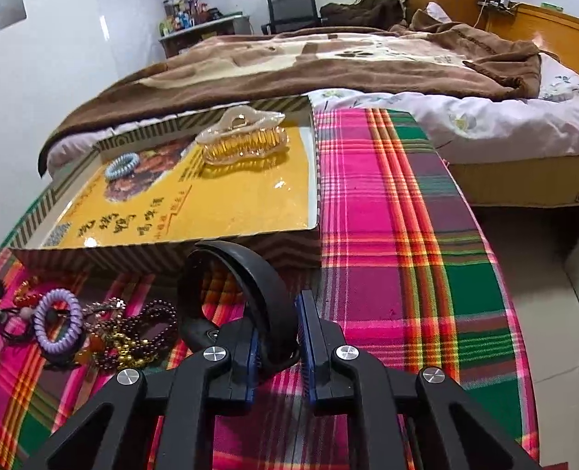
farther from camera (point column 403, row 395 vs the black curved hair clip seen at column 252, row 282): The black curved hair clip seen at column 252, row 282
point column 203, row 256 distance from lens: 125 millimetres
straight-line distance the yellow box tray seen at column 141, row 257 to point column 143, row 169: 178 millimetres
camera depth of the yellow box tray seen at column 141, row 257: 170 millimetres
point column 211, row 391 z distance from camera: 65 millimetres
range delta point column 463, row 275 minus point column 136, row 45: -1454 millimetres
